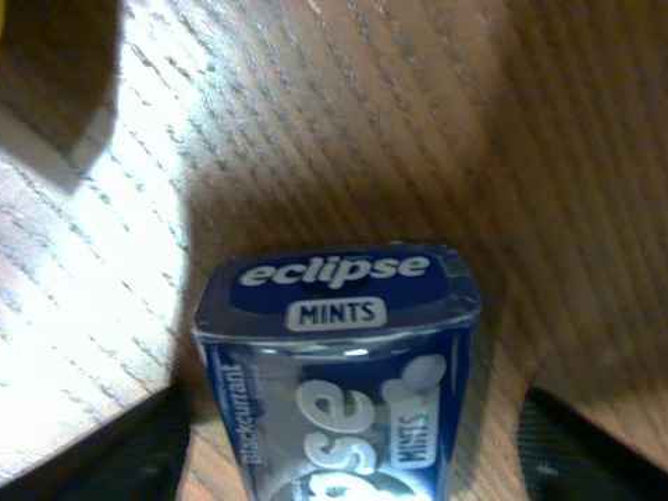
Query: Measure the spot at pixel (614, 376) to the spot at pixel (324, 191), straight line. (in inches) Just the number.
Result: 2.8
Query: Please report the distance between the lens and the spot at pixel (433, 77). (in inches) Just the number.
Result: 2.5
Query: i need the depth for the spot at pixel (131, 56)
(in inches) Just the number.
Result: 2.5
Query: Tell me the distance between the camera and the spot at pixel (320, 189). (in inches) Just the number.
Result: 2.8
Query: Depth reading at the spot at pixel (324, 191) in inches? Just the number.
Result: 2.8
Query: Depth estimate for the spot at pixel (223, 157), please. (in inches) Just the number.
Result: 2.7
